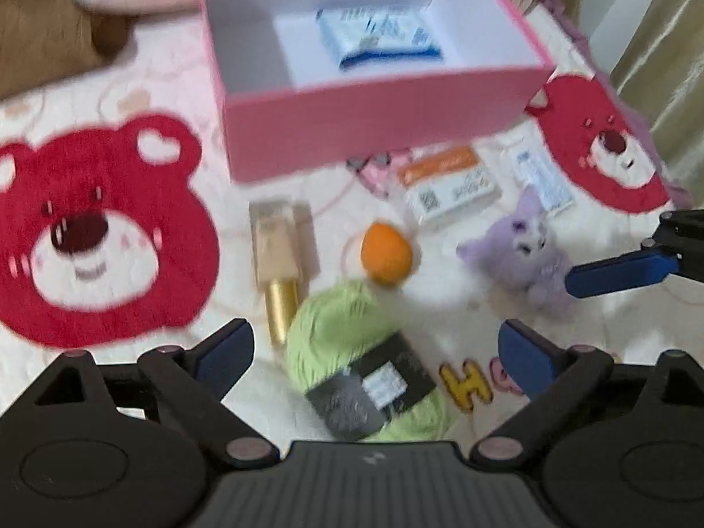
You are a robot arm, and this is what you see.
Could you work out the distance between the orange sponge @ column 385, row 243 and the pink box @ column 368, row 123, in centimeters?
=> 9.2 cm
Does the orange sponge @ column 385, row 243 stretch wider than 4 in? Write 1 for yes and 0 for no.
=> 0
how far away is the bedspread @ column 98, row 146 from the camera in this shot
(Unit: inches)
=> 12.5 in
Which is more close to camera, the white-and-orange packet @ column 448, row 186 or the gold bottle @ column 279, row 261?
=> the gold bottle
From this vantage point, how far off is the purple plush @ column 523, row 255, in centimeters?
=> 33.7 cm
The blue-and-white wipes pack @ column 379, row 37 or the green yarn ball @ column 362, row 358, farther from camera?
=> the blue-and-white wipes pack
